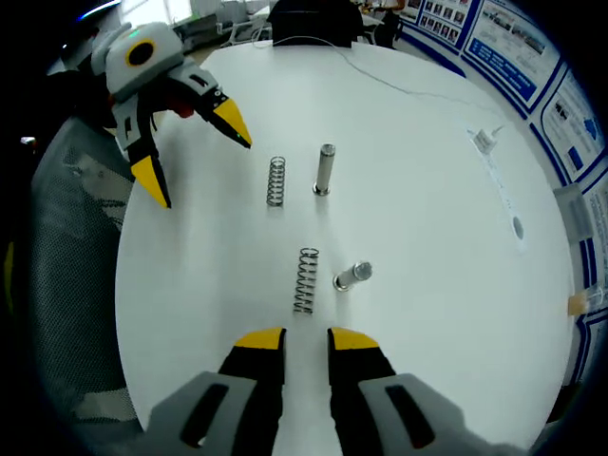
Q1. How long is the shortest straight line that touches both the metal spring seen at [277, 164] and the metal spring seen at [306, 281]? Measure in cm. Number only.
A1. 4.6

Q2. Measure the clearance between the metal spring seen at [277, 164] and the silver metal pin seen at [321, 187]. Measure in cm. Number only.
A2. 2.7

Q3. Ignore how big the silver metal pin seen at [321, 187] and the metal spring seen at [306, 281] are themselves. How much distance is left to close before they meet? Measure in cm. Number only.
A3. 5.4

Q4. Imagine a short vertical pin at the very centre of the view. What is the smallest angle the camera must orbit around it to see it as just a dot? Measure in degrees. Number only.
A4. 22

